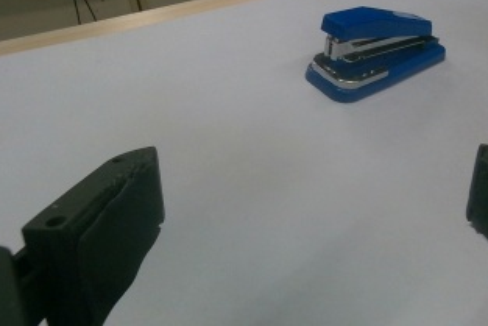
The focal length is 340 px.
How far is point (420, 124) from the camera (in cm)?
25.0
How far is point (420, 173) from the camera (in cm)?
21.4
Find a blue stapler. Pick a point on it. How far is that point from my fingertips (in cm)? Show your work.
Where the fingertips would meet: pixel (309, 161), depth: about 11.4 cm
Blue stapler: pixel (382, 46), depth: about 28.4 cm
Forward = object depth - fingertip depth = 28.4 - 11.4 = 17.0 cm
Right of the fingertips: about 7.6 cm
Down from the fingertips: about -8.6 cm
Straight-line distance = sqrt(forward^2 + right^2 + down^2) = sqrt(17.0^2 + 7.6^2 + (-8.6)^2) = 20.5 cm
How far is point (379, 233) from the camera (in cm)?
18.3
